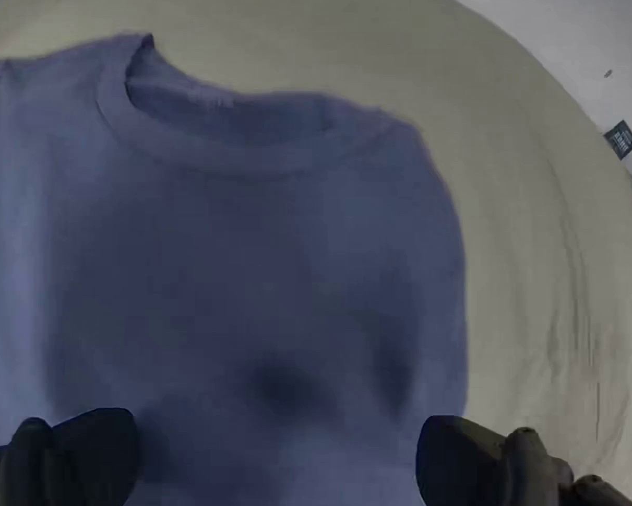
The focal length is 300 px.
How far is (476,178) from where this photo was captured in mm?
200

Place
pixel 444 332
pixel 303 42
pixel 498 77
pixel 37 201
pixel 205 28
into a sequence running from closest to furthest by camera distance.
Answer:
pixel 37 201 < pixel 444 332 < pixel 205 28 < pixel 303 42 < pixel 498 77

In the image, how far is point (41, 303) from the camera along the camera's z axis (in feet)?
0.274

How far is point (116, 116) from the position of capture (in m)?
0.124

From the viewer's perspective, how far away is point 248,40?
0.179 m

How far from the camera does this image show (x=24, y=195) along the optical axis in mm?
93

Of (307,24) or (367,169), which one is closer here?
(367,169)

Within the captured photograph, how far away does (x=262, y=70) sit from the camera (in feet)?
0.553

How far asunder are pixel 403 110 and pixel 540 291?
172 mm

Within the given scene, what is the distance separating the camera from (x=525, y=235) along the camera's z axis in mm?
203

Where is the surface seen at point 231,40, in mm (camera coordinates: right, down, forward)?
(-55, -156, 174)

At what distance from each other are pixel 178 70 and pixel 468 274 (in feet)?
0.710

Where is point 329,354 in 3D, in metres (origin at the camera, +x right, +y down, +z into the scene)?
(0.007, 0.044, 0.124)

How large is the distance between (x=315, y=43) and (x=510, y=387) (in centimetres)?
28.2

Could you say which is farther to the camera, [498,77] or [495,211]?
[498,77]

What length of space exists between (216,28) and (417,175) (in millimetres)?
182

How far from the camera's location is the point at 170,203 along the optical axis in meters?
0.120

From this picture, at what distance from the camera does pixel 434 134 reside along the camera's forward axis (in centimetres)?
20.0

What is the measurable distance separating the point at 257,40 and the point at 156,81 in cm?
8.6

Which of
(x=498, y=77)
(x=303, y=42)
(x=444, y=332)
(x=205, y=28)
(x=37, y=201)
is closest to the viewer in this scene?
(x=37, y=201)

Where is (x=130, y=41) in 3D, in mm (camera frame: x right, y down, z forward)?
(-122, -154, 146)

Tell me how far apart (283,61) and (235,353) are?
187 millimetres

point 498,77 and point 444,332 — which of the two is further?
point 498,77
